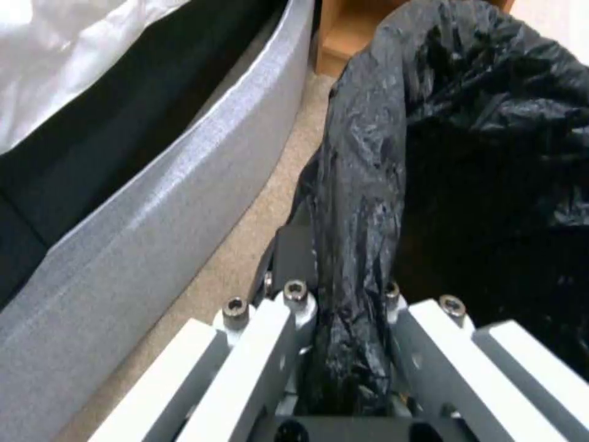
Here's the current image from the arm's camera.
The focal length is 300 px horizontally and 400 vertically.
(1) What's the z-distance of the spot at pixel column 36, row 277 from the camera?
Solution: 310 millimeters
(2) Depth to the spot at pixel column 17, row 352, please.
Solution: 302 millimeters
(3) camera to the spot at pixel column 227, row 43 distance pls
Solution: 467 millimeters
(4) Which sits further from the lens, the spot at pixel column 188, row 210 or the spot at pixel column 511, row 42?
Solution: The spot at pixel column 188, row 210
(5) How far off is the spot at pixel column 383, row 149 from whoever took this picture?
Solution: 113 millimeters
